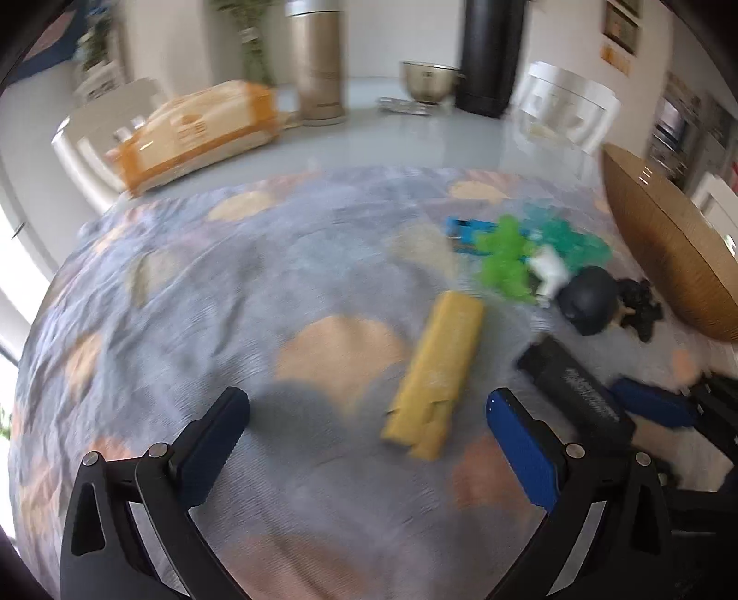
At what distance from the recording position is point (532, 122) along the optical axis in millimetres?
448

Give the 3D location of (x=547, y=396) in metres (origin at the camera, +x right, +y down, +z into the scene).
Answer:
(0.085, 0.041, 0.109)

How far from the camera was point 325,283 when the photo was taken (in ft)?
0.50

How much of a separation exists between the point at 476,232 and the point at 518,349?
69mm

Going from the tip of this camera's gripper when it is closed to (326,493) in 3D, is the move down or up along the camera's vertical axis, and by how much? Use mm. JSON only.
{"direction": "down", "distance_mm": 35}

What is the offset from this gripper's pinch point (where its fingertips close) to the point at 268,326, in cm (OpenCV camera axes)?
(-4.8, -2.6, 0.4)

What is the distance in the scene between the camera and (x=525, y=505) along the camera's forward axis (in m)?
0.08

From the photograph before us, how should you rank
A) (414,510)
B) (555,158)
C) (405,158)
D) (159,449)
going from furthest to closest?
(555,158) > (405,158) > (414,510) > (159,449)

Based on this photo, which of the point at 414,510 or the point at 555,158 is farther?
the point at 555,158

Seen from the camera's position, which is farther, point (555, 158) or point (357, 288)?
point (555, 158)

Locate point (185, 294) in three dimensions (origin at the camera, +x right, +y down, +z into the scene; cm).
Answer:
(-10.7, -0.8, 14.5)

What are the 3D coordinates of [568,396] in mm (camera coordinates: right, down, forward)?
(93, 40, 101)

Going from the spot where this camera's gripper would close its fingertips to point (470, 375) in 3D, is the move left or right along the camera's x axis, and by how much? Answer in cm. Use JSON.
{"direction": "right", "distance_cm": 4.8}

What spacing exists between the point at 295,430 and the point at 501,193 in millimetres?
238

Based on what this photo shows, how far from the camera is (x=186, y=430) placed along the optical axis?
75mm

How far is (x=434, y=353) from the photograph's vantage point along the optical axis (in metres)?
0.12

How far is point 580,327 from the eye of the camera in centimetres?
11.9

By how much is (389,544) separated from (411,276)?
0.13 m

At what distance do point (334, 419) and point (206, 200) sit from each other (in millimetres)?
212

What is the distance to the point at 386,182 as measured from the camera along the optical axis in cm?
21.5

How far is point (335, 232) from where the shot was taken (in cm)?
17.6

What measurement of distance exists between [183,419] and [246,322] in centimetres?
5.8

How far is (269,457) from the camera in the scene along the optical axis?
9.8 cm

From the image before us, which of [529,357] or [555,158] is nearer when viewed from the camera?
[529,357]

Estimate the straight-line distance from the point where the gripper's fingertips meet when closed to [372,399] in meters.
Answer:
0.02

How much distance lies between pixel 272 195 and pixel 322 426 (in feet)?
0.58

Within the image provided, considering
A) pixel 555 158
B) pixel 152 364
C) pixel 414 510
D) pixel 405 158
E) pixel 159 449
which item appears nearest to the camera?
pixel 159 449
